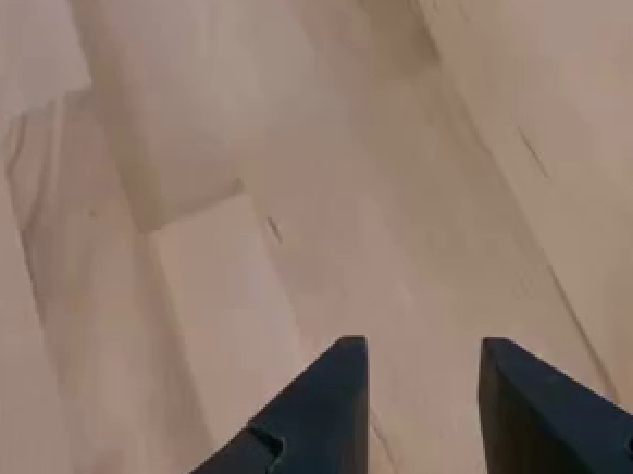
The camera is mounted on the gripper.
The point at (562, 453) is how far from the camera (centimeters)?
7.2 centimeters.
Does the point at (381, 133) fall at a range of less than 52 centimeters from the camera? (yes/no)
Yes.
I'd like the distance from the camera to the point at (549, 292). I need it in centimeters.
24.0 centimeters.
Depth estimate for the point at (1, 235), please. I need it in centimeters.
29.4 centimeters.
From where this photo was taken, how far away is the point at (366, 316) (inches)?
9.9 inches.
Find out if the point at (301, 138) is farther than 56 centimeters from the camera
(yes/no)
No.
